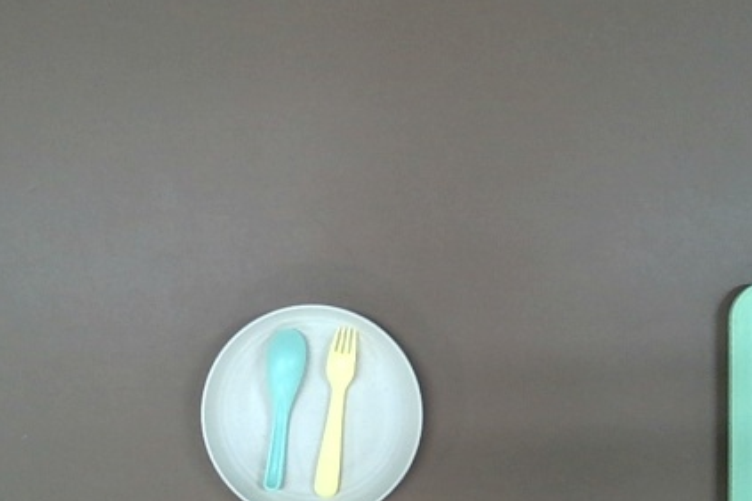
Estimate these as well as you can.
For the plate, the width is 0.203 m.
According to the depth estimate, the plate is 0.641 m from the camera.
